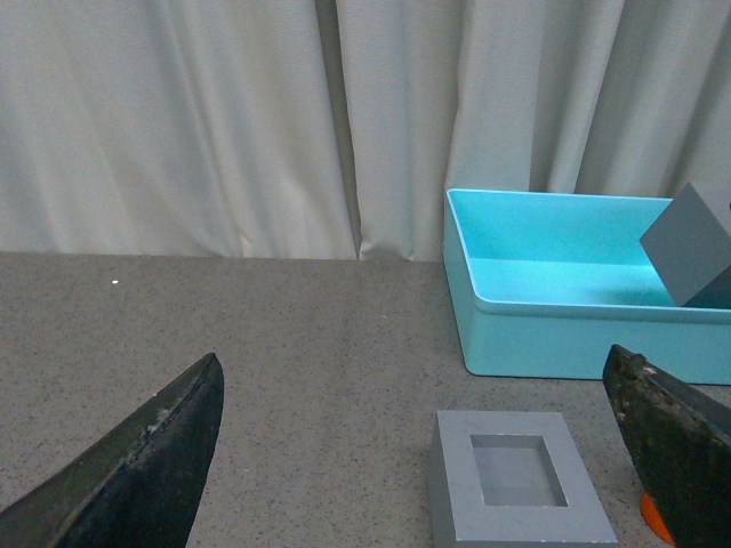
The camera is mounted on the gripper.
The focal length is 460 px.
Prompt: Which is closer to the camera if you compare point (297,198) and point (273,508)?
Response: Point (273,508)

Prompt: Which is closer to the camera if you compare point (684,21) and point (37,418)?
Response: Point (37,418)

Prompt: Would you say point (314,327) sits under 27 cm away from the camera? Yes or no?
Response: No

